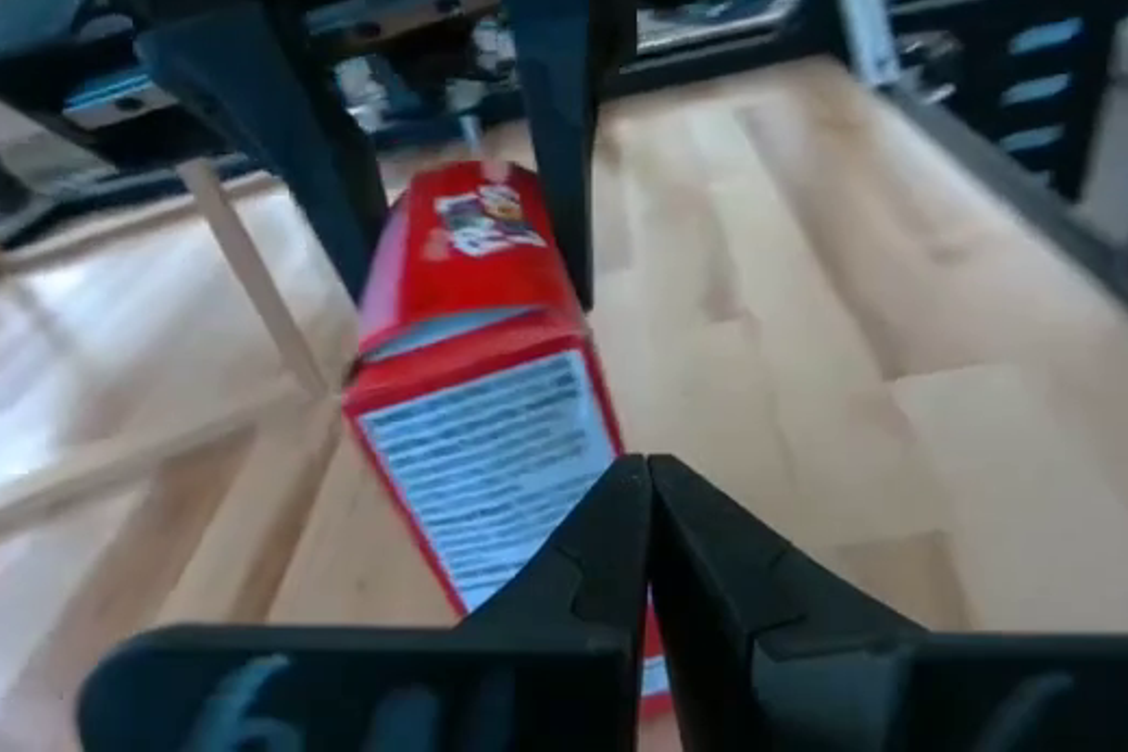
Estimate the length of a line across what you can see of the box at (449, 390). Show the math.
True size: about 3.9 cm
Edge pixels: (351, 425), (589, 341)
Apparent size = sqrt((589 - 351)^2 + (425 - 341)^2) = 252 px
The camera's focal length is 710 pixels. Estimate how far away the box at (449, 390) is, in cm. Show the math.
Distance = focal length * true size / apparent size = 710 * 3.9 / 252 = 11.0 cm
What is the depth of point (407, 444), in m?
0.110
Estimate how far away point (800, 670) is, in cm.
5.1
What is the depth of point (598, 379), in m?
0.110
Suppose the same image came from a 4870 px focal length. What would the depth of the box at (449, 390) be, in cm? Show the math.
Distance = focal length * true size / apparent size = 4870 * 3.9 / 252 = 75.4 cm
